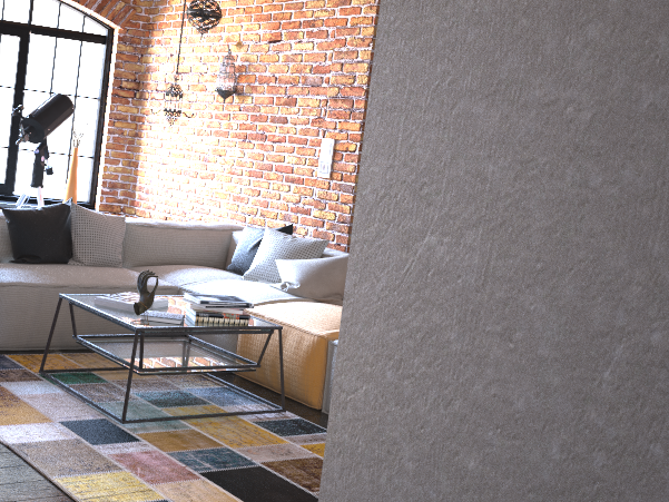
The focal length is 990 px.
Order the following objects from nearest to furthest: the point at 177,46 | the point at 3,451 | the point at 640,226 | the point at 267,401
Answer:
1. the point at 640,226
2. the point at 3,451
3. the point at 267,401
4. the point at 177,46

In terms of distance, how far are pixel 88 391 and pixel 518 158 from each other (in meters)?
4.01

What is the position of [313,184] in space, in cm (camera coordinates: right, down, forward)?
(-14, -45, 658)

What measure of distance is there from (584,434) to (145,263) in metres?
5.78

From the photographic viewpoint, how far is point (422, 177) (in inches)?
31.0

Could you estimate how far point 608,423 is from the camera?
0.65 meters

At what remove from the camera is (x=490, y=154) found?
2.41 ft

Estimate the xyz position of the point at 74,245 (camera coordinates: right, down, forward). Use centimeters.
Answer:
(-154, -3, 574)

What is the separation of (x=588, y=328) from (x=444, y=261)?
0.14 meters

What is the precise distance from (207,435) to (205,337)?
1.40 meters

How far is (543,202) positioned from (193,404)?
3935 mm

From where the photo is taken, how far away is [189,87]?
25.7 ft

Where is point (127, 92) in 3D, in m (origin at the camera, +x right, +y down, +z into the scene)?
(-1.79, -1.37, 8.41)

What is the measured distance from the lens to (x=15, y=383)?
14.5ft

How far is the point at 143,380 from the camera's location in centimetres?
481

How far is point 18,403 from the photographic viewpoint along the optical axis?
4.11 m

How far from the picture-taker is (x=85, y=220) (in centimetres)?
576

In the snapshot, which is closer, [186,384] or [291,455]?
[291,455]

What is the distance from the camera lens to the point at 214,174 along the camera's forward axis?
7495 mm

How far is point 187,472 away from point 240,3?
15.1 ft

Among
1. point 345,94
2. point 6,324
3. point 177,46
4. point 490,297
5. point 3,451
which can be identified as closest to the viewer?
point 490,297

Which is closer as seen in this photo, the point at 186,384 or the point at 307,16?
the point at 186,384
